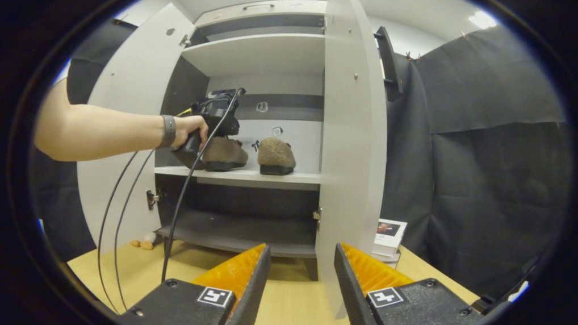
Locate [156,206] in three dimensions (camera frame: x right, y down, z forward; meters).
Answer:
(-0.381, 0.131, 0.402)

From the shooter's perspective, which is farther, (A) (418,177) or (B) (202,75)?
(A) (418,177)

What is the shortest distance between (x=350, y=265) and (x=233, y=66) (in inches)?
30.16

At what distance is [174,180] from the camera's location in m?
0.511

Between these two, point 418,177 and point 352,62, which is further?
point 418,177

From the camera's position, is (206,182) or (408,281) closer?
(408,281)

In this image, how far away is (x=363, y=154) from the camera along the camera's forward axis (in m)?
0.153

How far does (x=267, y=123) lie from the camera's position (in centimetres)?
67.8

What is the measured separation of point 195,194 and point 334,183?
0.594 metres

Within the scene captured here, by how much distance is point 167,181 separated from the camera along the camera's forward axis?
474mm

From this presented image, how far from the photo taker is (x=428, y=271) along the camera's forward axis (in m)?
0.331

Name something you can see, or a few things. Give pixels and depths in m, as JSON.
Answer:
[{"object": "white-and-grey shoe cabinet", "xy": [255, 52], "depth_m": 0.509}]

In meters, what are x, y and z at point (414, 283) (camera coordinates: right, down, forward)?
(0.064, 0.069, 0.055)

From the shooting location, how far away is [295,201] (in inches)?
24.83

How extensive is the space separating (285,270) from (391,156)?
82.9 cm

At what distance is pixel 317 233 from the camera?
1.170 feet

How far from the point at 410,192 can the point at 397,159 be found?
241mm

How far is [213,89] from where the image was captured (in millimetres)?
693
